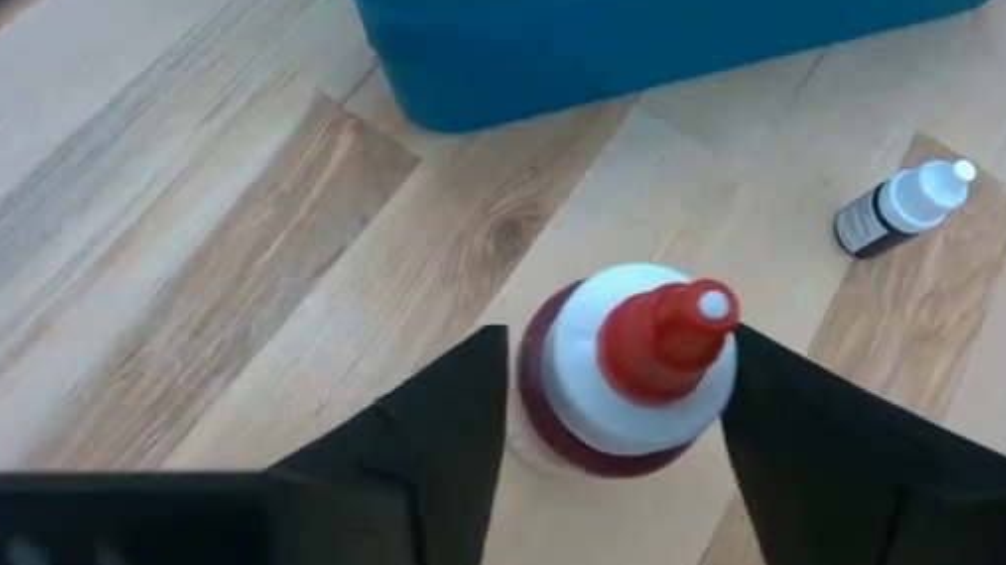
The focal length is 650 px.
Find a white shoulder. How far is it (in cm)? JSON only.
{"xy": [574, 369], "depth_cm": 9.5}
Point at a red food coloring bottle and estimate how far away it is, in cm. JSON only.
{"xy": [635, 375], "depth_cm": 8.9}
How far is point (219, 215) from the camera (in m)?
0.19
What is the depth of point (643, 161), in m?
0.21
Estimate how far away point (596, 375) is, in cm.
9.4
